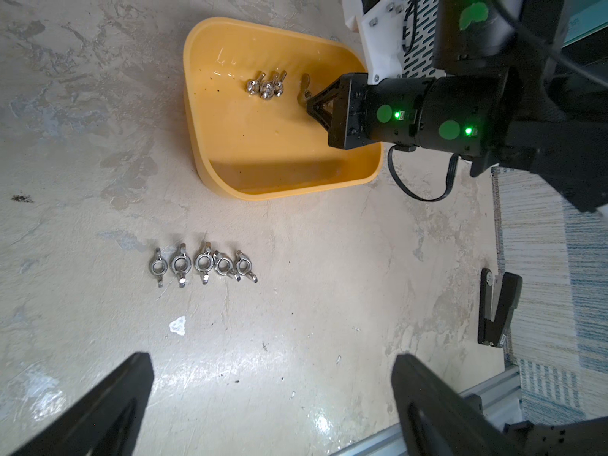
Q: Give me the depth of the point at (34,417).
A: 180 mm.
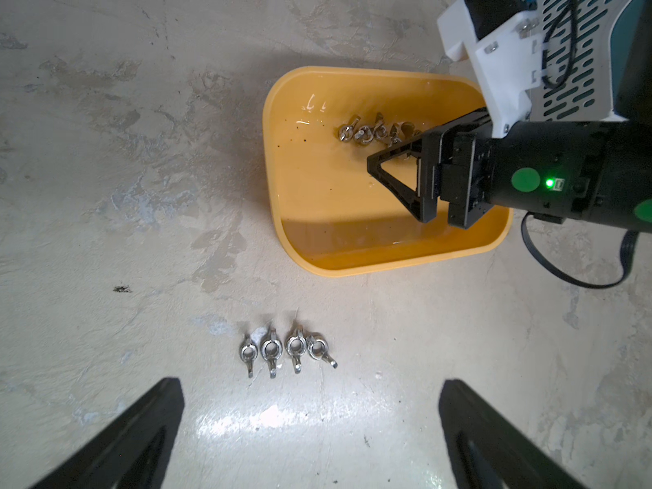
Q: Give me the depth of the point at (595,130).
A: 157 mm.
